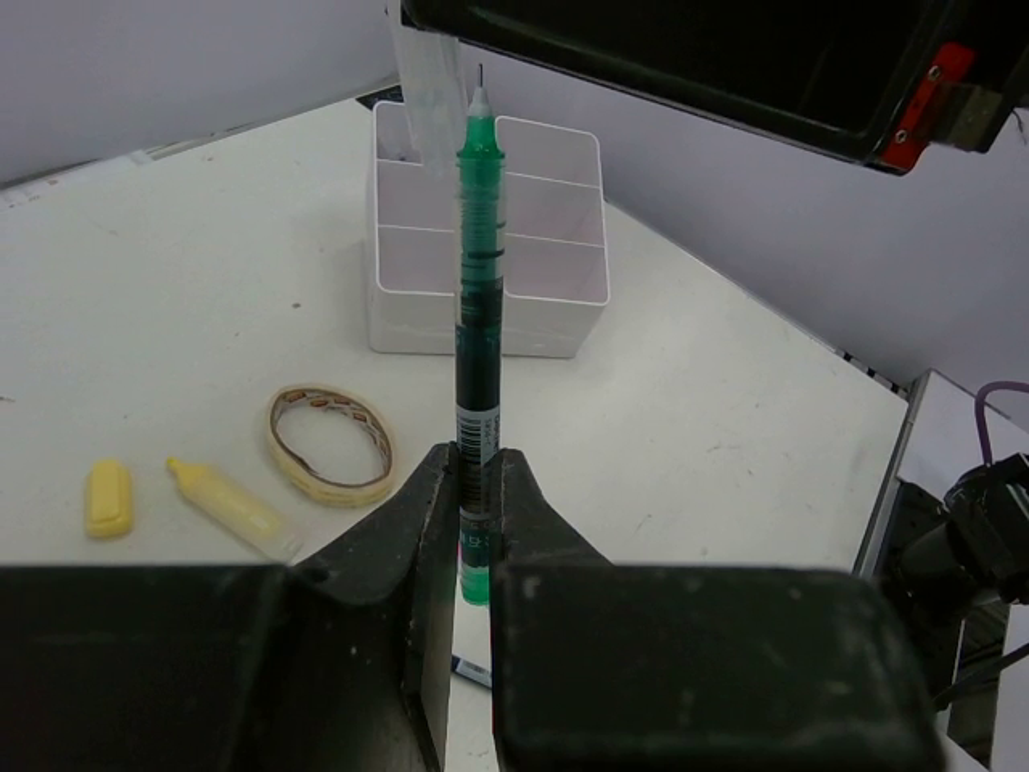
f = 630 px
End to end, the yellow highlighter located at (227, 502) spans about 4.0in.
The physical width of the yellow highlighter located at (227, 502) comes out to 1.0in.
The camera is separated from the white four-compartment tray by 20.7in.
